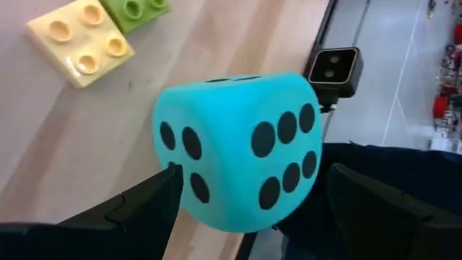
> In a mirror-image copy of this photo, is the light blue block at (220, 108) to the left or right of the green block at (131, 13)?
left
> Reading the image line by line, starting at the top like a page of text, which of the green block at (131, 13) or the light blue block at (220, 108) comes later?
the light blue block
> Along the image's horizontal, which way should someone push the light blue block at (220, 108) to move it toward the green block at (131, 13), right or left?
left
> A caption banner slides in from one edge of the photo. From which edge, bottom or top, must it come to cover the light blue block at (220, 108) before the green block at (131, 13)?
bottom
